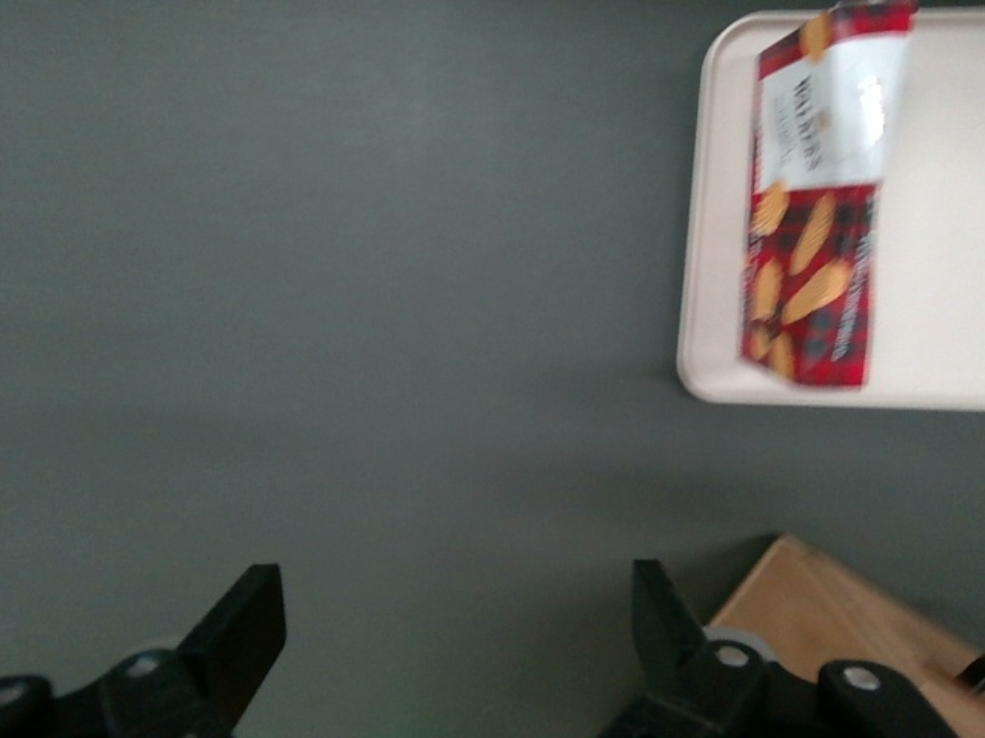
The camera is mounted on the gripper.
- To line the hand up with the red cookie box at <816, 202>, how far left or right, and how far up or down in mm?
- Right: 199mm; up: 122mm
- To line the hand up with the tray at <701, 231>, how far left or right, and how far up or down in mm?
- Right: 162mm; up: 112mm
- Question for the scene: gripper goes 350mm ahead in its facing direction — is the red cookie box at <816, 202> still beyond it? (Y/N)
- N
